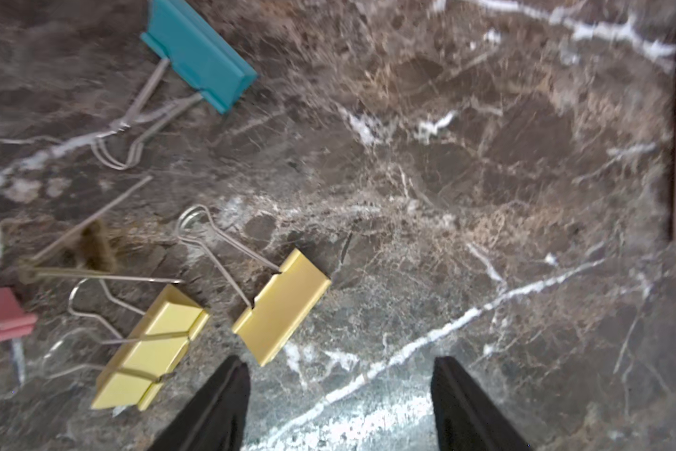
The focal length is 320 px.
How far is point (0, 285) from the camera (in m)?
0.146
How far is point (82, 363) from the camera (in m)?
0.153
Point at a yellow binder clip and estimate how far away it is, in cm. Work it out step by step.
Position in the image: (270, 318)
Edge pixels: (181, 215), (298, 325)
Size in the image = √((298 - 181)² + (325 - 215)²) = 161 px
Real size ≈ 8.0 cm
Depth = focal length × real size / size in the image = 320 × 8.0 / 161 = 15.9 cm
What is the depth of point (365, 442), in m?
0.184
